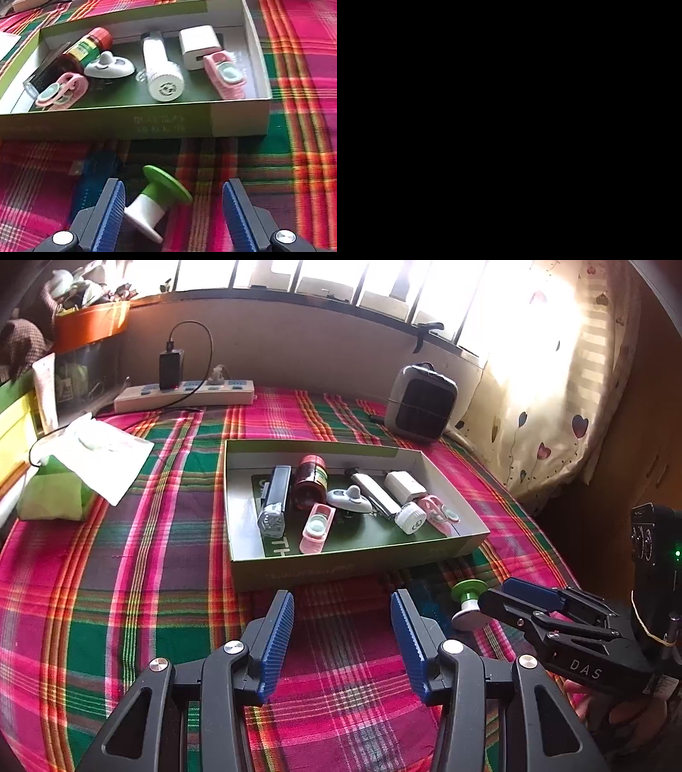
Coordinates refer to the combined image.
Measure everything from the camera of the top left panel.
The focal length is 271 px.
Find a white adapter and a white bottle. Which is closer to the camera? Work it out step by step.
White adapter: pixel (198, 45), depth ≈ 22.3 cm
White bottle: pixel (160, 69), depth ≈ 20.1 cm
Comparison: 20.1 < 22.3
Closer to the camera: white bottle
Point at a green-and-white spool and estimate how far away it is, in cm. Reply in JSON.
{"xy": [157, 202], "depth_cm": 13.7}
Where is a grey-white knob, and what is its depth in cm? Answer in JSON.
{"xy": [107, 60], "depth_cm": 22.8}
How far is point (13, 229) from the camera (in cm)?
16.0
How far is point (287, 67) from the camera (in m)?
0.220
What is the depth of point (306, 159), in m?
0.159
